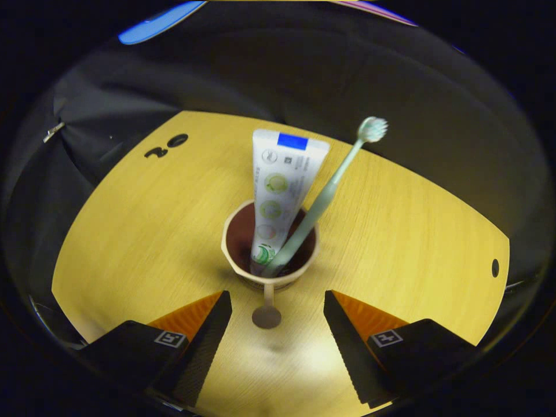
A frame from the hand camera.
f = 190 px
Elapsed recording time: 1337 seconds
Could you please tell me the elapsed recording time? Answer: The elapsed recording time is 1337 seconds.
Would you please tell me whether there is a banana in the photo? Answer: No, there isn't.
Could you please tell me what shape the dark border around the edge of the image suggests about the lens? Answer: The curved dark border suggests a wide-angle, fisheye-style lens.
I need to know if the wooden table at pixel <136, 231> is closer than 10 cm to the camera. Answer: Nope
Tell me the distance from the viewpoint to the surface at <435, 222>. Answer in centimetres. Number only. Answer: 31.3
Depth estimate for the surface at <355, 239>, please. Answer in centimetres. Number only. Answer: 30.5
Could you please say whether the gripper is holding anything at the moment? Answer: The gripper does not appear to be holding anything, as its fingers are open and apart.
